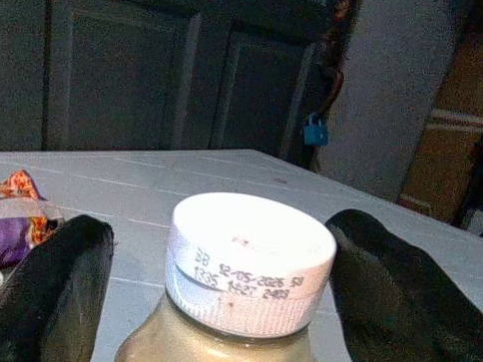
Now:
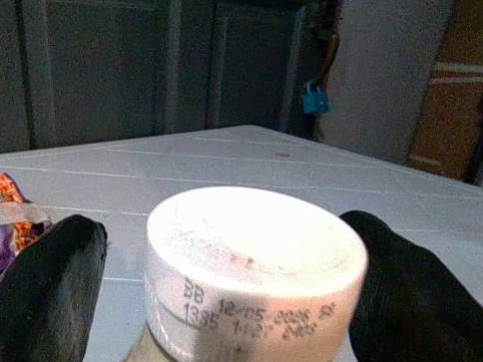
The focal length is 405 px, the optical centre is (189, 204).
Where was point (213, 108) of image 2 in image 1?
[218, 130]
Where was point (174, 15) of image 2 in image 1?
[191, 39]
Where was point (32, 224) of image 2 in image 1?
[47, 220]
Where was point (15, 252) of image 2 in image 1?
[30, 245]
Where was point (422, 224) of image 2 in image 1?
hidden
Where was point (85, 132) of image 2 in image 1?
[95, 140]
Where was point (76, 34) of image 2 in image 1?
[98, 47]
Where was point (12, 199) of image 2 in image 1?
[29, 195]
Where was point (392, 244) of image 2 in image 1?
on the gripper
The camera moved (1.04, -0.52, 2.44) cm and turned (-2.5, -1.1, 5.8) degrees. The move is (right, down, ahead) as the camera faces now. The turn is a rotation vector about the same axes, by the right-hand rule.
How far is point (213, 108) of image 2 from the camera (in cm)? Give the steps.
Match in image 1: (218, 130)
Lens distortion: small
Corrected for the turn = (218, 130) rotated by (2.5, 1.1, -5.8) degrees = (218, 109)
Shift in x = 218 - 213 = 5 px, too small to triangulate
Depth by eye: about 77.7 cm
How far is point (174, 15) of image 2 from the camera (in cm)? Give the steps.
Match in image 1: (191, 39)
Lens distortion: small
Corrected for the turn = (191, 39) rotated by (2.5, 1.1, -5.8) degrees = (181, 18)
Shift in x = 181 - 174 = 7 px, too small to triangulate
Depth by eye: about 66.0 cm
